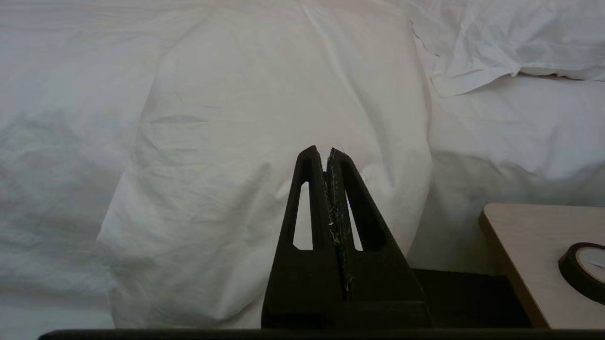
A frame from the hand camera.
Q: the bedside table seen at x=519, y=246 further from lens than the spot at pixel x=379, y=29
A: no
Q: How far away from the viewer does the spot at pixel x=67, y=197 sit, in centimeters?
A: The spot at pixel x=67, y=197 sits about 40.4 centimeters away.
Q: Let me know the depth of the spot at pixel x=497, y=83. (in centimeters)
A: It's about 42.8 centimeters away.
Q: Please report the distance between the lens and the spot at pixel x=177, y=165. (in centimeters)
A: Estimated at 31.4 centimeters.
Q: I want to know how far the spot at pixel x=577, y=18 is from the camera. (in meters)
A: Somewhere near 0.416 meters.
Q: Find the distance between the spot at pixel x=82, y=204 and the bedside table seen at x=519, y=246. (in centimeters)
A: Best guess: 52.6 centimeters.
